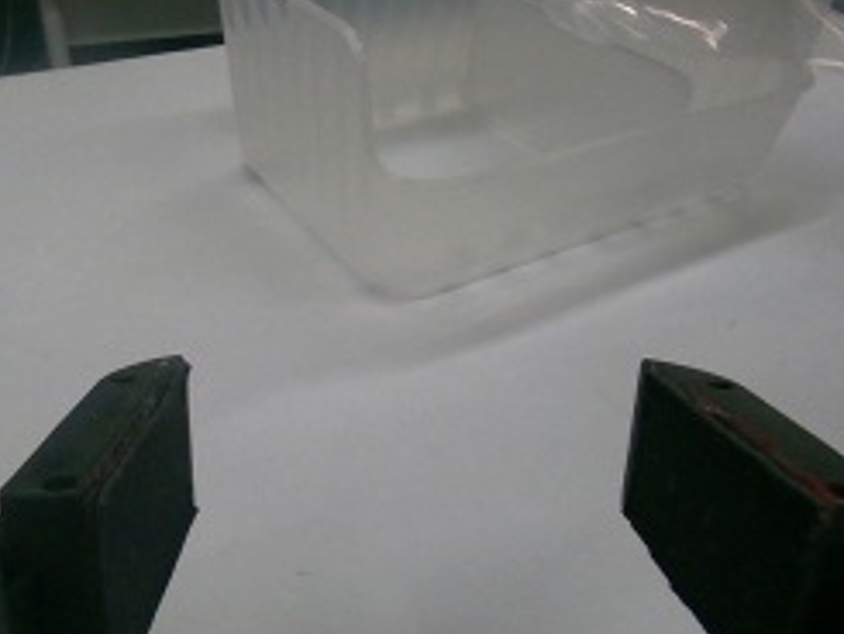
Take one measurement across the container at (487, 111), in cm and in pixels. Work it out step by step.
Real span ≈ 23.0 cm
Edge pixels: (239, 125), (780, 125)
Span in pixels = 780 - 239 = 541 px
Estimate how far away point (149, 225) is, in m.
0.302
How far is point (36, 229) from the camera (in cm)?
29.7
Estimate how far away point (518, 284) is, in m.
0.286
